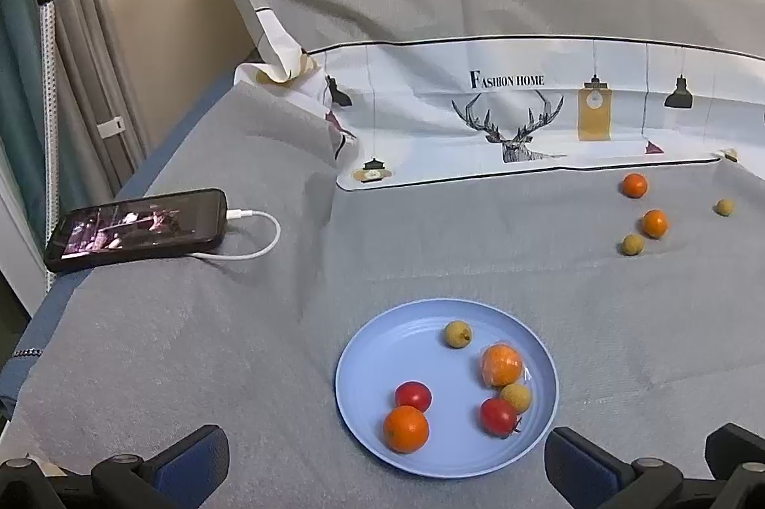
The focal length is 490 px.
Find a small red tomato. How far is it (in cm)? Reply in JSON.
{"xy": [496, 411], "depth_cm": 39.9}
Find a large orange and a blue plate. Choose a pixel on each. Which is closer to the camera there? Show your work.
Large orange: at (405, 429), depth ~ 38.3 cm
Blue plate: at (398, 346), depth ~ 47.7 cm
Comparison: 38.3 < 47.7
Closer to the camera: large orange
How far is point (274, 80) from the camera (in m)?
0.567
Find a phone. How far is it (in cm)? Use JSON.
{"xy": [161, 225], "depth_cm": 36.9}
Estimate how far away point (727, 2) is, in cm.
57.5
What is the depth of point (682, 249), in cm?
57.2
